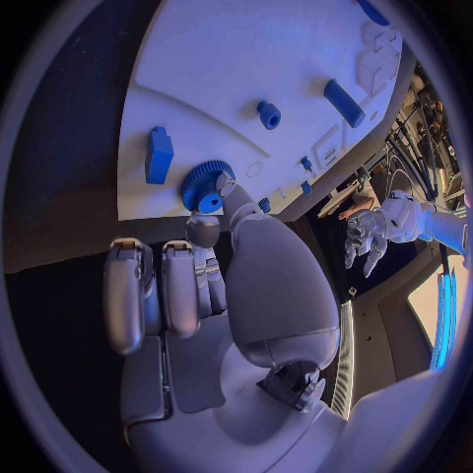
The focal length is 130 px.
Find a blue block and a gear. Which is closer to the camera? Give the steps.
Blue block: at (158, 154), depth: about 5.9 cm
Gear: at (205, 186), depth: about 11.9 cm
Compare the depths: 5.9 < 11.9
Closer to the camera: blue block
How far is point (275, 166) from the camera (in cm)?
16.9
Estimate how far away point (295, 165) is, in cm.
18.9
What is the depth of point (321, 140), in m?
0.15
